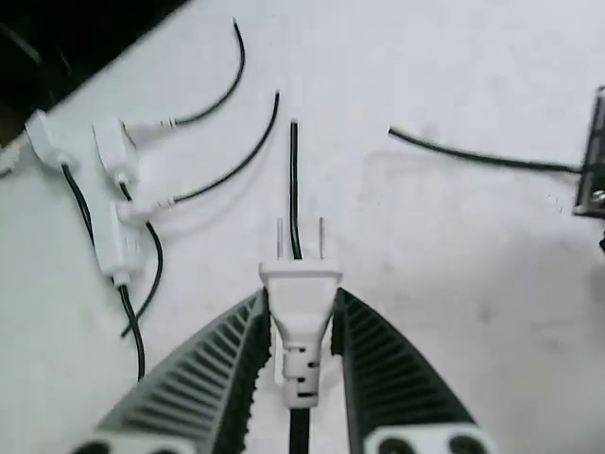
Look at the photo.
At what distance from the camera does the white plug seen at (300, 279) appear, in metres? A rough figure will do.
0.13
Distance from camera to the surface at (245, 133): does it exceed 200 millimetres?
yep
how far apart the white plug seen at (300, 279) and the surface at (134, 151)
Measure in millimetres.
235
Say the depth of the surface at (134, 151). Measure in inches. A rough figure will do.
13
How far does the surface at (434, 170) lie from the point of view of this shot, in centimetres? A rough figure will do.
27
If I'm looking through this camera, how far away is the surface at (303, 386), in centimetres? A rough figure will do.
12
